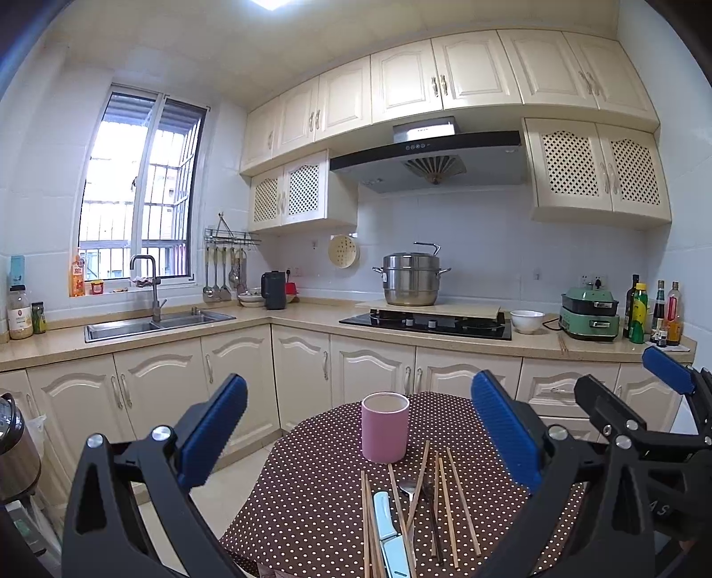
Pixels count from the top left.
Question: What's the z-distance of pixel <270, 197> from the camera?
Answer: Approx. 172.0 centimetres

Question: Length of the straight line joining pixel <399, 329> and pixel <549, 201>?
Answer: Approx. 84.9 centimetres

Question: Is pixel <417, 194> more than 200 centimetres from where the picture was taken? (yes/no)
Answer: No

